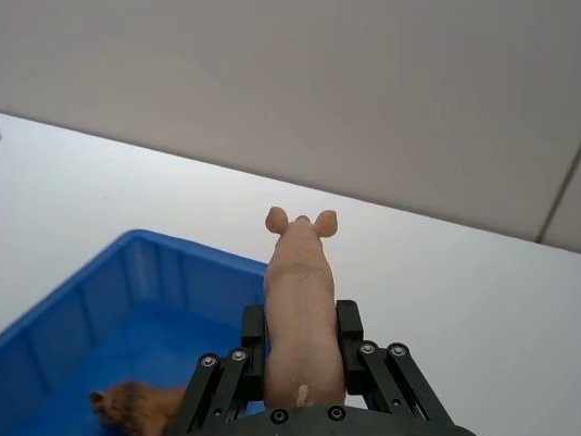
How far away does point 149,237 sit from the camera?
346 mm

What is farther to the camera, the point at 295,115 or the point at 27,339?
the point at 295,115

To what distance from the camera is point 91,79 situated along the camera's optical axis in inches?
24.25

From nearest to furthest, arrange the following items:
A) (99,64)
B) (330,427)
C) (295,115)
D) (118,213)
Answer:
(330,427), (118,213), (295,115), (99,64)

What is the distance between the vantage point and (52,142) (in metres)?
0.613

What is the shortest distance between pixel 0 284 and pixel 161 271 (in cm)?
16.4

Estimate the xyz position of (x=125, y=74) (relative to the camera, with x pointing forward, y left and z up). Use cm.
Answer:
(59.4, 23.2, 20.2)

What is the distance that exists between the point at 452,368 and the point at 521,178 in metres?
0.241

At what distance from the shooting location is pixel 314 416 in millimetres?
105

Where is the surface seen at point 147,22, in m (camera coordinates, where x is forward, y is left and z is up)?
(0.542, 0.185, 0.252)

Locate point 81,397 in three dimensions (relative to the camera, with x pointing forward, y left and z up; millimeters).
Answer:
(302, 147, -127)

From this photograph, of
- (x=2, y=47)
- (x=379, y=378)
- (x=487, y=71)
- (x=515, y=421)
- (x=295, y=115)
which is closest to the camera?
(x=379, y=378)

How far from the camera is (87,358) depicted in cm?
32.5

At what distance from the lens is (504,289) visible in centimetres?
42.8

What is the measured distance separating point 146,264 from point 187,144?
0.987 ft

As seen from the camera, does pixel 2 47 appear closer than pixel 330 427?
No

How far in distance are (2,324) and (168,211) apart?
201 mm

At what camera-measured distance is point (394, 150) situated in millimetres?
513

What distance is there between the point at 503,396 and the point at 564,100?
0.950 feet

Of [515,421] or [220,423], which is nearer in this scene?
[220,423]

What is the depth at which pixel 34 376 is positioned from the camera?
0.281 metres

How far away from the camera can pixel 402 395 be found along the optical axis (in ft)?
0.393

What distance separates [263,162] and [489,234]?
11.79 inches
